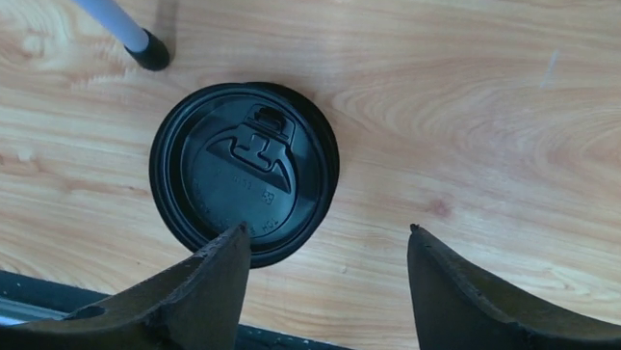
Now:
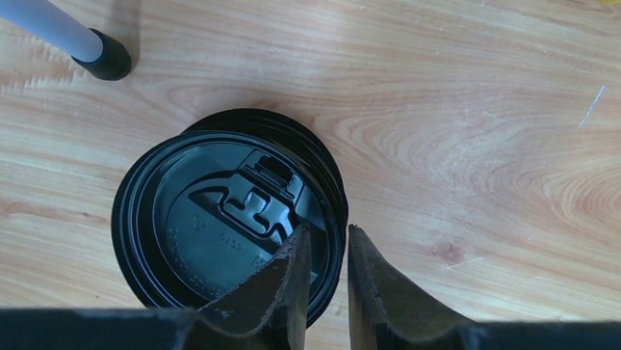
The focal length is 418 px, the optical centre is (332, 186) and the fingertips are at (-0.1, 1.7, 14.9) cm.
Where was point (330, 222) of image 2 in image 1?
[322, 157]
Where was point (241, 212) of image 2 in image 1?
[247, 152]
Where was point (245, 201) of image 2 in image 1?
[249, 142]
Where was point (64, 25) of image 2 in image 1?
[122, 17]
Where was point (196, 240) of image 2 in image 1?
[216, 186]
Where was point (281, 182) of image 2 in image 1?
[277, 126]
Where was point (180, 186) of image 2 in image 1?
[200, 143]
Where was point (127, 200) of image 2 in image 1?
[160, 155]
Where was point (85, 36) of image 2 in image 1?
[136, 29]
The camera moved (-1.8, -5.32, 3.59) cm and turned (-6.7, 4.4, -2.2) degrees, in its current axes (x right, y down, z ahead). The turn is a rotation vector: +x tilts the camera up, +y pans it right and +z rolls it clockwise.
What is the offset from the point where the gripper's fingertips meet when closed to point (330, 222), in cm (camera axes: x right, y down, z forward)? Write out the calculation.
Match in image 1: (322, 157)
Lens distortion: small
Without the rotation = (322, 157) rotated by (6.7, -4.4, 2.2) degrees = (291, 106)
Parallax in y = 106 - 222 = -116 px
Pixels from centre = 106 - 186 = -80 px
Depth = (focal length * move down - pixels from centre * move ahead) / parallax = (418 * (-5.32) - (-80) * 3.59) / (-116) = (-2223.76 - (-287.2)) / (-116) = -1936.56 / (-116) = 16.7 cm
Right of the camera = (x - centre x) * depth / focal length = (330 - 332) * 16.7 / 418 = -0.1 cm
Down from the camera = (y - centre y) * depth / focal length = (222 - 186) * 16.7 / 418 = 1.4 cm
Offset = (right, down, depth) - fingertips = (-0.1, 1.4, 16.7) - (-0.1, 1.7, 14.9) = (0.0, -0.3, 1.8) cm
Between the fingers? maybe
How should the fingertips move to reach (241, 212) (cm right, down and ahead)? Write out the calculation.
Match in image 1: (247, 152)
Lens distortion: small
Without the rotation = (247, 152) rotated by (6.7, -4.4, 2.2) degrees = (214, 97)
Parallax in y = 97 - 212 = -115 px
Pixels from centre = 97 - 186 = -89 px
Depth = (focal length * move down - pixels from centre * move ahead) / parallax = (418 * (-5.32) - (-89) * 3.59) / (-115) = (-2223.76 - (-319.51)) / (-115) = -1904.25 / (-115) = 16.6 cm
Right of the camera = (x - centre x) * depth / focal length = (241 - 332) * 16.6 / 418 = -3.6 cm
Down from the camera = (y - centre y) * depth / focal length = (212 - 186) * 16.6 / 418 = 1.0 cm
Offset = (right, down, depth) - fingertips = (-3.6, 1.0, 16.6) - (-0.1, 1.7, 14.9) = (-3.5, -0.7, 1.7) cm
Between the fingers? no
